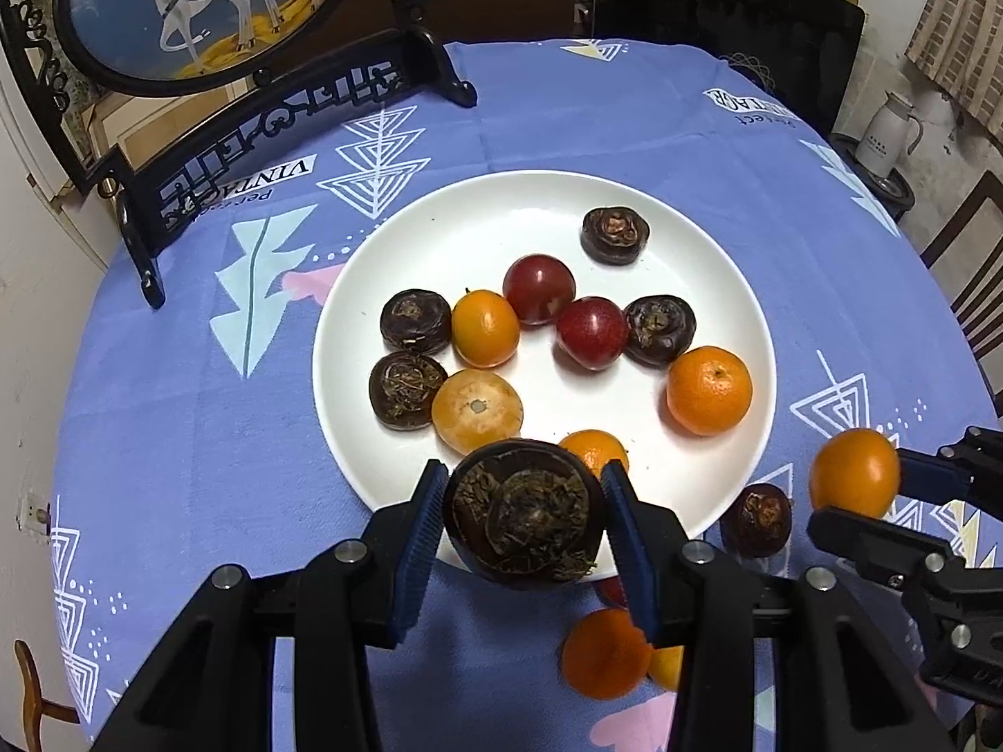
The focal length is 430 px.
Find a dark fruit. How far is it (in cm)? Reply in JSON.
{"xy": [522, 503], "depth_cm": 9.6}
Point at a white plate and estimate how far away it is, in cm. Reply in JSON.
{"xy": [457, 241], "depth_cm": 27.4}
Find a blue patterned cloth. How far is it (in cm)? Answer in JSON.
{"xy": [196, 459], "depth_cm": 21.1}
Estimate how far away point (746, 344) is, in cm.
22.4
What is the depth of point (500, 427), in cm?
19.0
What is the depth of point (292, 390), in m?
0.236
